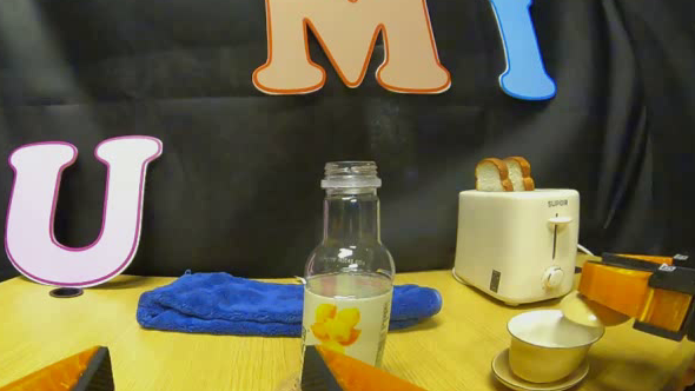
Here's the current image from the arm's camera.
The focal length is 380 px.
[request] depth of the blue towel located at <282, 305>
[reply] Looks like 42.1 cm.
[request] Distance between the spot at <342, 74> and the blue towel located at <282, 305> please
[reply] Just about 46.1 cm.
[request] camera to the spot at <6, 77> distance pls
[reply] 49.7 cm or so.
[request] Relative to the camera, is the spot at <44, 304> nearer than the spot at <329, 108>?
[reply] Yes.
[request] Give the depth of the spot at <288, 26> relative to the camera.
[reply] Approximately 60.6 cm.
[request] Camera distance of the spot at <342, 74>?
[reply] I'd estimate 65.5 cm.
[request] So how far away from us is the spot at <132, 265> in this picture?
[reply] Its depth is about 62.5 cm.
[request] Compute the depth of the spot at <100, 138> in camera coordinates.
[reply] It's 58.8 cm away.
